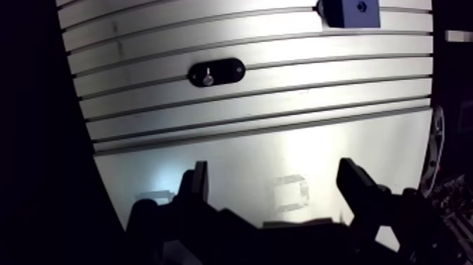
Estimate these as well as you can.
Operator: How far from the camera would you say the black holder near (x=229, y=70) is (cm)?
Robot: I'd say 47.4 cm.
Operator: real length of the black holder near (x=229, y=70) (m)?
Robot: Roughly 0.109 m at its longest.
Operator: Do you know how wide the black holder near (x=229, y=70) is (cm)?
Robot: About 4.8 cm.
